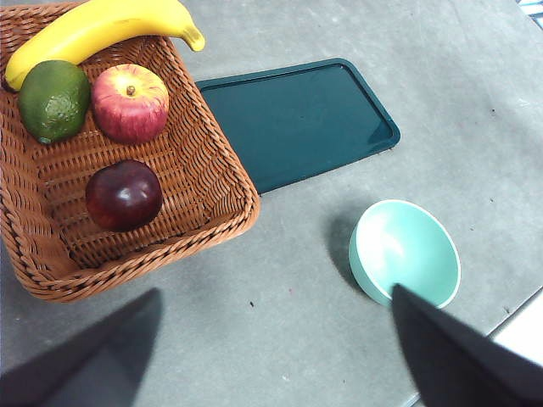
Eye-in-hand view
point-to-point distance the banana at (94, 28)–the red apple at (130, 102)	94 millimeters.
proximity winner the surface at (109, 378) vs the plum at (124, 195)	The surface at (109, 378).
camera-to-banana at (94, 28) distance	372 millimeters.
the dark green tray at (297, 119) or the wicker basket at (213, 181) in front	The wicker basket.
sensor-to-red apple at (130, 102) distance	345 millimeters.
z offset the teal bowl at (405, 251) from the surface at (8, 106)	92 millimeters.
